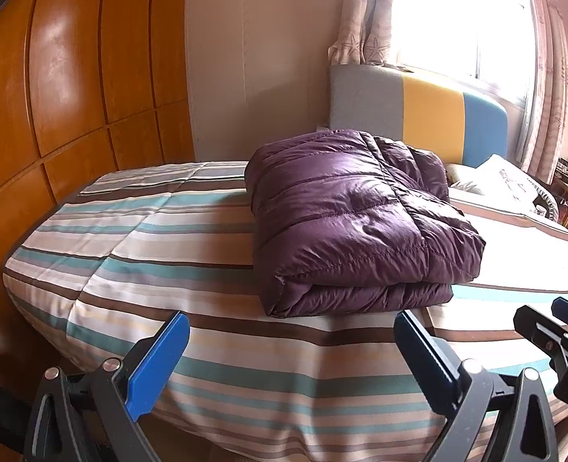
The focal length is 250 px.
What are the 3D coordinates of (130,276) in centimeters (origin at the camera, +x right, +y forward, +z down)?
(-21.1, 28.9, 5.9)

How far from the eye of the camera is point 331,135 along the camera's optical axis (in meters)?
0.358

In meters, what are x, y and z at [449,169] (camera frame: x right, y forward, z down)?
(0.836, 1.034, -0.323)

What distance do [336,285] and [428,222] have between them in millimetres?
101

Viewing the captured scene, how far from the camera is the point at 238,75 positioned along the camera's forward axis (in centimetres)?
135.6

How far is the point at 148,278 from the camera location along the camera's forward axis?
28.7cm

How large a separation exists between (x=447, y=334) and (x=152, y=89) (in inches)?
61.32

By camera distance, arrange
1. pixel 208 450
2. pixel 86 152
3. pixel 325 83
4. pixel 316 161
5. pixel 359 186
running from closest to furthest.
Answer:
pixel 208 450
pixel 359 186
pixel 316 161
pixel 86 152
pixel 325 83

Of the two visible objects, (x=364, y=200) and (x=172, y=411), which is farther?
(x=364, y=200)

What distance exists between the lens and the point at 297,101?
1396mm

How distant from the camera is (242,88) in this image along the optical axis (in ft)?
4.607

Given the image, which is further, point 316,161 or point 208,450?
point 316,161

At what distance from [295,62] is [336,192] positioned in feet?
4.650

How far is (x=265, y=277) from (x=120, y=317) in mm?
187

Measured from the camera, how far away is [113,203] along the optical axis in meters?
0.502

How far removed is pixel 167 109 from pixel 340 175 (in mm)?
1438

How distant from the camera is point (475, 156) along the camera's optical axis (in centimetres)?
104.0

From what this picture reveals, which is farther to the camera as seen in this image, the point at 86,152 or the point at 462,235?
the point at 86,152

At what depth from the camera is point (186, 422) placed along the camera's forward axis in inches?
5.87

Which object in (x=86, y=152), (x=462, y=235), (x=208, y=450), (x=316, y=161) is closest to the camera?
(x=208, y=450)

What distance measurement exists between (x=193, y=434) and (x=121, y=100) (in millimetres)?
1297

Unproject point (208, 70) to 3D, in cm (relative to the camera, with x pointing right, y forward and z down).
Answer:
(-50.3, 135.6, -107.5)

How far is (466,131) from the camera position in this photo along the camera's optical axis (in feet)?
3.289
